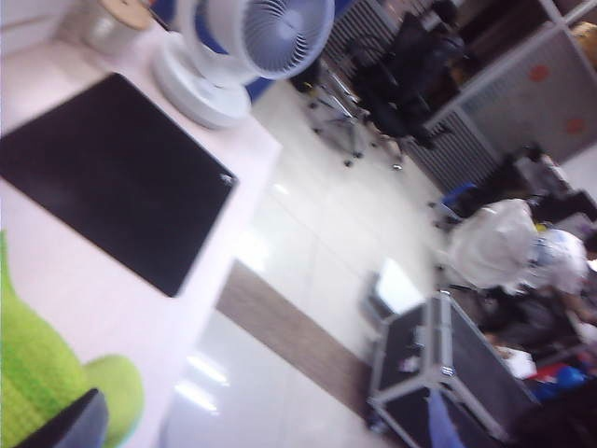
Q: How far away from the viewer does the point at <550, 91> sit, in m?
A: About 4.17 meters.
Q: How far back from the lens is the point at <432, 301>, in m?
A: About 2.05 meters.
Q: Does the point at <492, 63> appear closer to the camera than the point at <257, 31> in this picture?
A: No.
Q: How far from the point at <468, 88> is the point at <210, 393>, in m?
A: About 3.99 meters.
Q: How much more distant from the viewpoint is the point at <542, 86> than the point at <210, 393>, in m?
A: About 2.79 meters.
